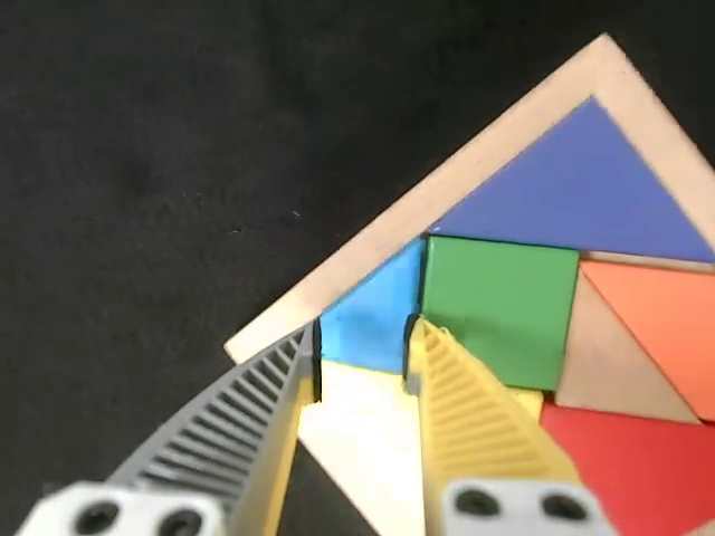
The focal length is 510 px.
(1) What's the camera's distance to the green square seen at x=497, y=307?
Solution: About 126 mm from the camera.
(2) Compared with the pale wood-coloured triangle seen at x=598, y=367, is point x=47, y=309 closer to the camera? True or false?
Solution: False
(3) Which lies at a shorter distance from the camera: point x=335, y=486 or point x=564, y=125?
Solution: It looks like point x=564, y=125 is nearer.
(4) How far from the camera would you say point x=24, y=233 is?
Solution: About 150 mm from the camera.
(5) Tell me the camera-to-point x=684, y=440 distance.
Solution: 123 mm or so.
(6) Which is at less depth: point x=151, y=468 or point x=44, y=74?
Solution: point x=151, y=468
